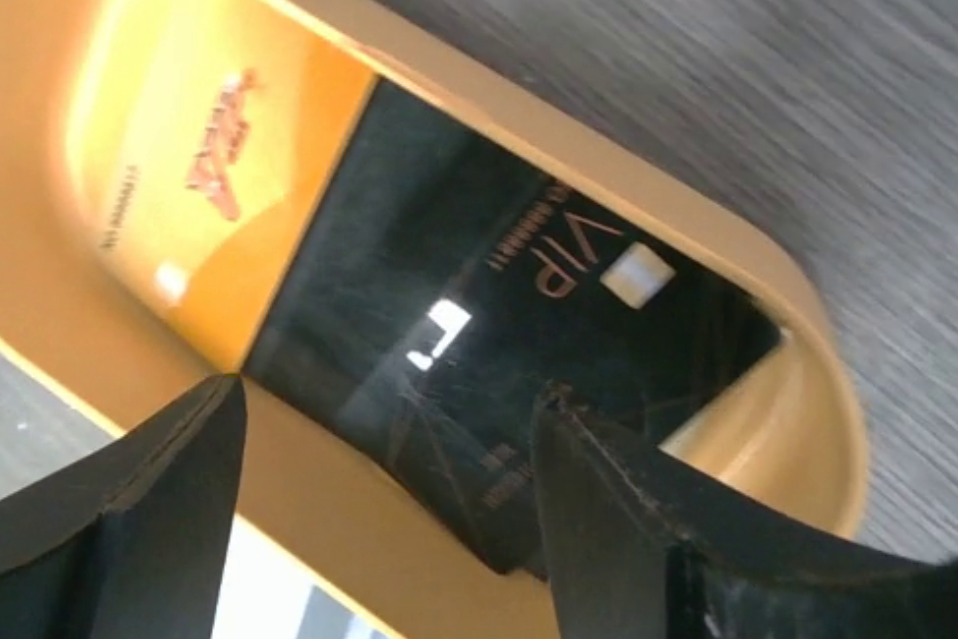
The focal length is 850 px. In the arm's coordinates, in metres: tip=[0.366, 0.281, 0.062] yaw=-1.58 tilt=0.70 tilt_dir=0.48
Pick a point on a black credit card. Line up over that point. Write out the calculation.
Black credit card: at (500, 323)
Spot straight below the gripper: (443, 339)
Gap right in the picture ≈ 0.013 m
Gap up in the picture ≈ 0.005 m
Picture right, in the arm's axes = (cos(yaw), sin(yaw)) = (cos(-1.58), sin(-1.58)) = (-0.009, -1.000)
Picture up, in the arm's axes = (-sin(yaw), cos(yaw)) = (1.000, -0.009)
Move = gap right × picture right + gap up × picture up = 0.013 × (-0.009, -1.000) + 0.005 × (1.000, -0.009) = (0.005, -0.013) m
Goal = tip + move = (0.366, 0.281) + (0.005, -0.013) = (0.371, 0.268) m
Distance to move = √(0.005² + (-0.013)²) = 0.014 m
Lined up to begin with (within 0.02 m)? 0.014 < 0.02, so yes
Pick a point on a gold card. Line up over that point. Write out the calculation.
Gold card: at (185, 166)
Spot straight below the gripper: (443, 339)
Gap right in the picture ≈ -0.061 m
Gap up in the picture ≈ 0.033 m
Picture right, in the arm's axes = (cos(yaw), sin(yaw)) = (cos(-1.58), sin(-1.58)) = (-0.009, -1.000)
Picture up, in the arm's axes = (-sin(yaw), cos(yaw)) = (1.000, -0.009)
Move = gap right × picture right + gap up × picture up = -0.061 × (-0.009, -1.000) + 0.033 × (1.000, -0.009) = (0.034, 0.061) m
Goal = tip + move = (0.366, 0.281) + (0.034, 0.061) = (0.400, 0.342) m
Distance to move = √(0.034² + 0.061²) = 0.070 m
Lined up to begin with (within 0.02 m)? 0.070 ≥ 0.02, so no
